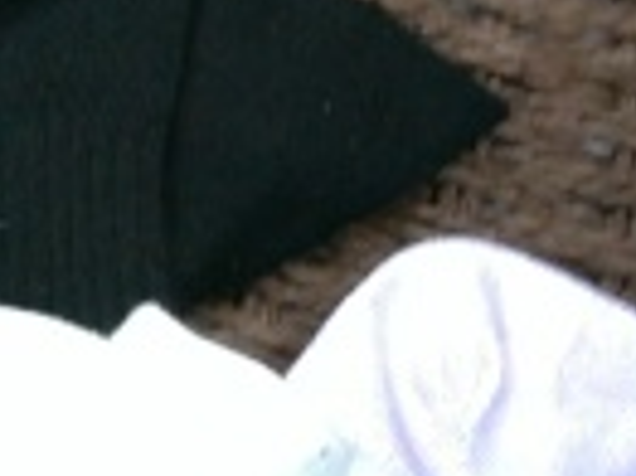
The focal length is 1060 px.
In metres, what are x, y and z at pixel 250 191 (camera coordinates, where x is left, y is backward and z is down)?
(0.010, -0.157, -0.007)

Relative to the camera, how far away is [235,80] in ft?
0.53

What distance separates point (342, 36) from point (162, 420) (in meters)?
0.07

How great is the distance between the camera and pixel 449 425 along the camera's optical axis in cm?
15.8

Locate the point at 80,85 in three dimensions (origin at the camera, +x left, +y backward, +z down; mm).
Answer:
(36, -158, -23)

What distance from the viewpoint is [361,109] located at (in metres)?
0.16

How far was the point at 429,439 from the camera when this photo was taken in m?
0.16

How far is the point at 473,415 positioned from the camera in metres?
0.16

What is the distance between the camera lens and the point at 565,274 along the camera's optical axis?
16.9 cm

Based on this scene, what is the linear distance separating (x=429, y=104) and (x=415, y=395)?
44mm

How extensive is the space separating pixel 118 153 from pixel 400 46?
0.153 ft

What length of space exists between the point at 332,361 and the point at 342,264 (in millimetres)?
19

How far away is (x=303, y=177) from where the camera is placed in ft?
0.52

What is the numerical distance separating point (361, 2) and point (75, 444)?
0.08m

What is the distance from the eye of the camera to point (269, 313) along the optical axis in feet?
0.54

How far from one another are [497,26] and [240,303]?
0.07m

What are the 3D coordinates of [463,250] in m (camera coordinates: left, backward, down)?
(-0.022, -0.168, 0.002)

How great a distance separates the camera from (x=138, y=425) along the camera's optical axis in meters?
0.14
